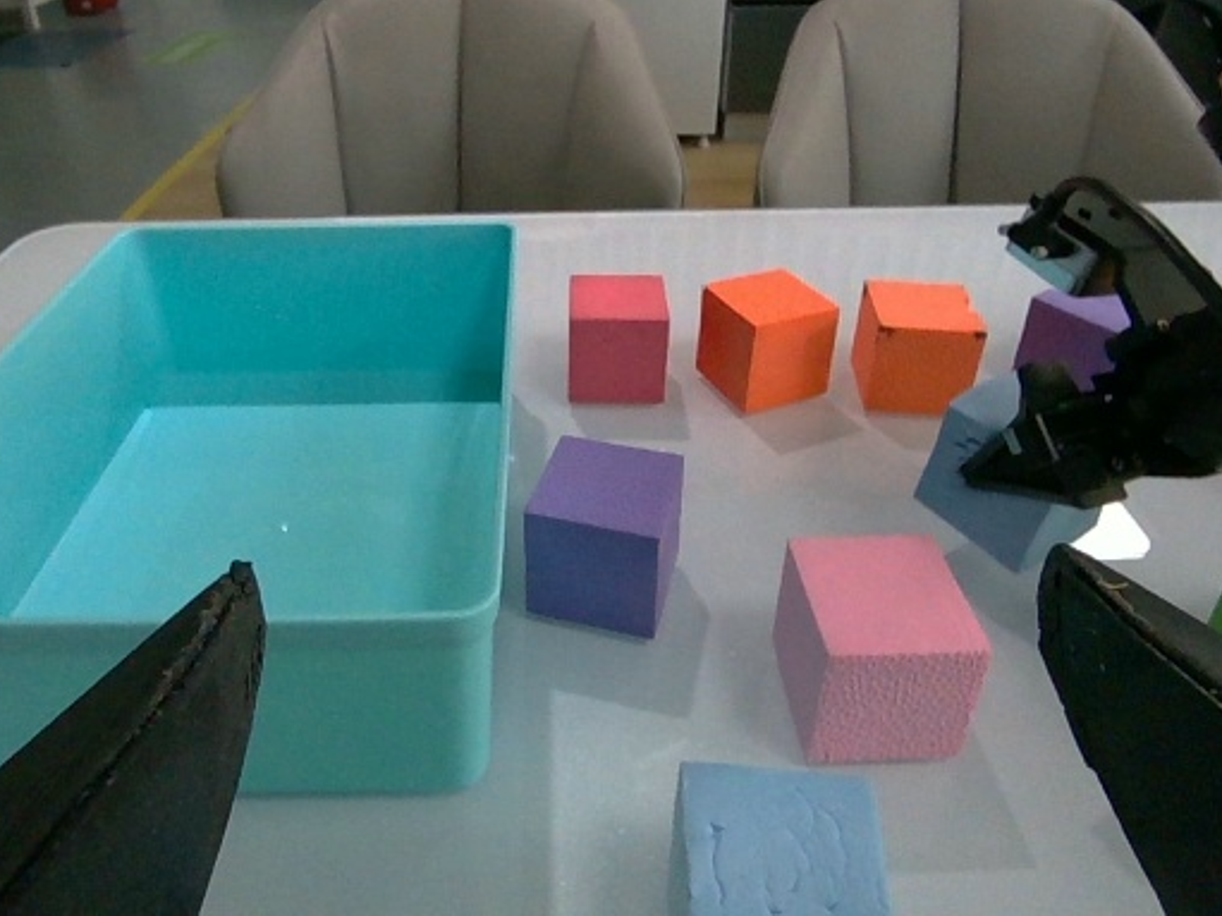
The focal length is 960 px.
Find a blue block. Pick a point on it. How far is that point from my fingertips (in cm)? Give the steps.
Where the fingertips would meet: pixel (620, 556), depth: about 10.2 cm
Blue block: pixel (785, 843), depth: about 27.5 cm
Ahead = object depth - fingertip depth = 27.5 - 10.2 = 17.3 cm
Right of the fingertips: about 6.3 cm
Down from the fingertips: about 12.0 cm
Straight-line distance = sqrt(ahead^2 + right^2 + down^2) = sqrt(17.3^2 + 6.3^2 + 12.0^2) = 22.0 cm
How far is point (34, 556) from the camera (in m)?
0.458
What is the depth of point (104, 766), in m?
0.071
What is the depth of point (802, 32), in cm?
103.5
